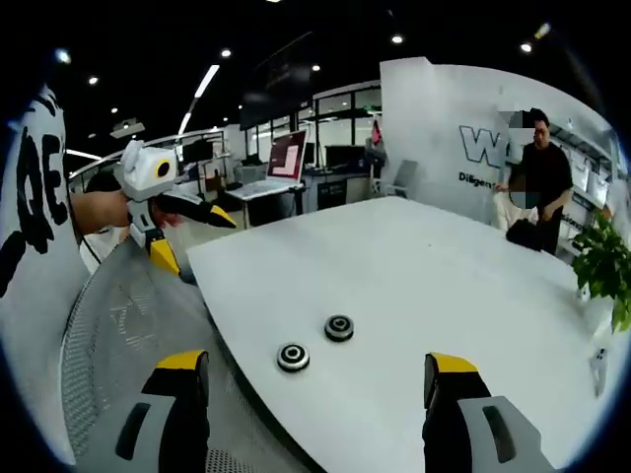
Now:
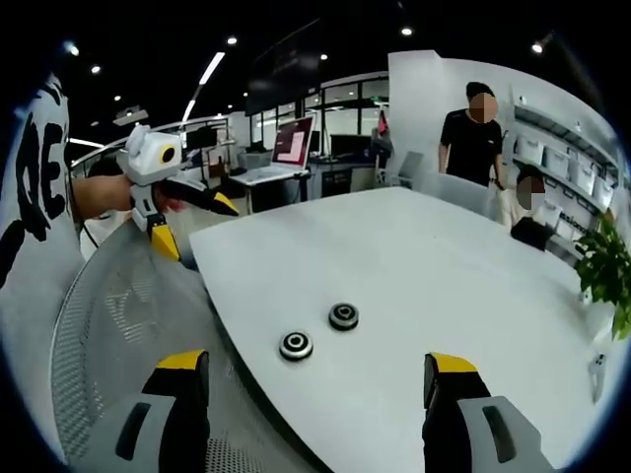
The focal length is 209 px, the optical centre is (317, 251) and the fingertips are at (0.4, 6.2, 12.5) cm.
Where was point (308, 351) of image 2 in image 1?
[305, 362]
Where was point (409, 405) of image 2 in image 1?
[407, 411]
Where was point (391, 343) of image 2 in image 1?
[387, 353]
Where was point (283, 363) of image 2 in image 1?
[281, 374]
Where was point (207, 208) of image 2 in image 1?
[204, 221]
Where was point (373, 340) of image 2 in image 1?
[369, 349]
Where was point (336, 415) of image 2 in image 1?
[333, 424]
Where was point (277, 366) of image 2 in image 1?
[275, 377]
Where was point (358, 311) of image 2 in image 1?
[353, 323]
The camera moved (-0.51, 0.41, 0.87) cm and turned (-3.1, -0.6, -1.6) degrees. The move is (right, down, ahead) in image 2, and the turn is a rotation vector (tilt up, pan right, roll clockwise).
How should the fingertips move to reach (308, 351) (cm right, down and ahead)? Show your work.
Same point in image 1: (305, 362)
Lens distortion: small
Without the rotation = (305, 362) rotated by (3.1, 0.6, 1.6) degrees = (305, 347)
Shift in y = 347 - 351 = -4 px, too small to triangulate
Estimated depth ~ 23.2 cm
Right of the camera ~ -1.0 cm
Down from the camera ~ 12.1 cm
Offset = (right, down, depth) - fingertips = (-1.0, 12.1, 23.2) - (0.4, 6.2, 12.5) = (-1.4, 5.9, 10.7) cm
Would closing now pinch that exact spot? no
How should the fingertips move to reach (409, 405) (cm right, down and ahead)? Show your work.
Same point in image 1: (407, 411)
Lens distortion: too large to triangulate
Estimated depth ~ 17.4 cm
Right of the camera ~ 10.6 cm
Down from the camera ~ 17.7 cm
Offset = (right, down, depth) - fingertips = (10.6, 17.7, 17.4) - (0.4, 6.2, 12.5) = (10.2, 11.5, 4.9) cm
Would closing now pinch that exact spot? no
